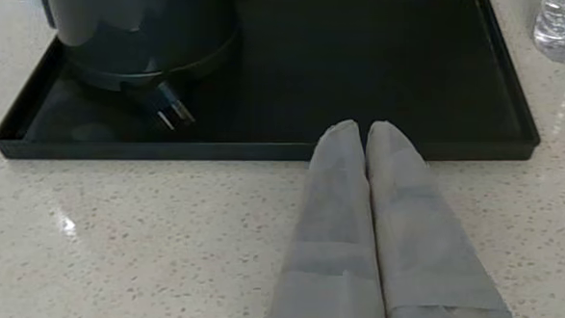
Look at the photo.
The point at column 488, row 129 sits 16.3 inches from the camera.
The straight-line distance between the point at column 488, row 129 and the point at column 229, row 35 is 8.2 inches.
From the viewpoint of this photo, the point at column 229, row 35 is 19.1 inches away.
